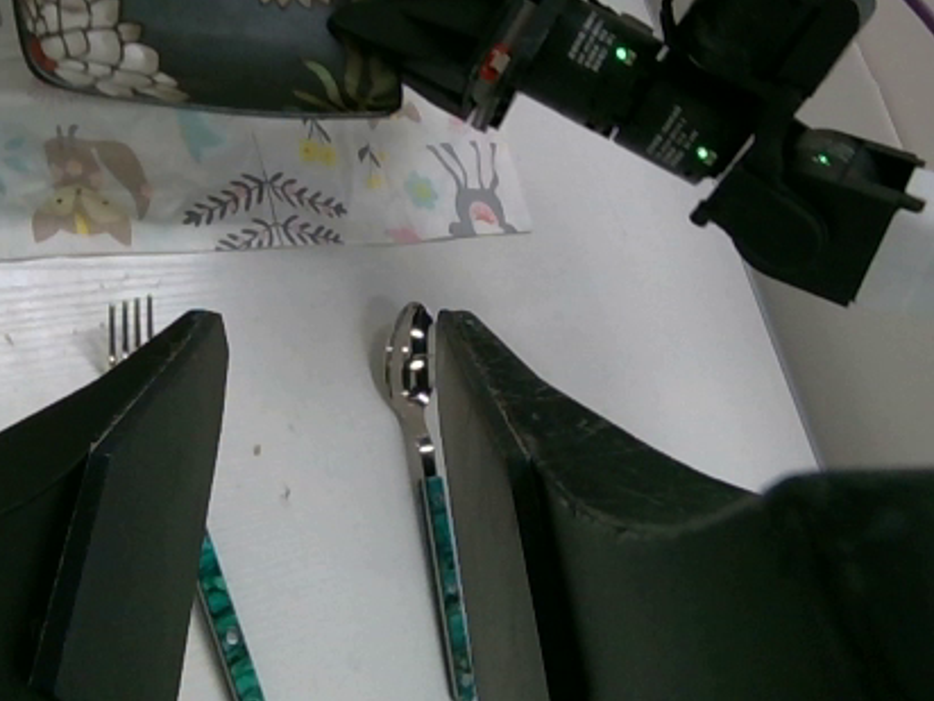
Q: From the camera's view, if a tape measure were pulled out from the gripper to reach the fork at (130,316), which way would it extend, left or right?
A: Left.
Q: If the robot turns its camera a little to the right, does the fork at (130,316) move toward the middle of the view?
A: No.
